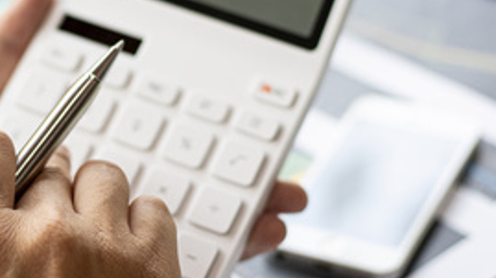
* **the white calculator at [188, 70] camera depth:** 73 centimetres.
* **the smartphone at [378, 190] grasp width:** 6 centimetres.
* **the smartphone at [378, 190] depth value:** 77 centimetres.
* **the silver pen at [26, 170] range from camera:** 65 centimetres.
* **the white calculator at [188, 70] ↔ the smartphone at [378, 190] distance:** 11 centimetres.
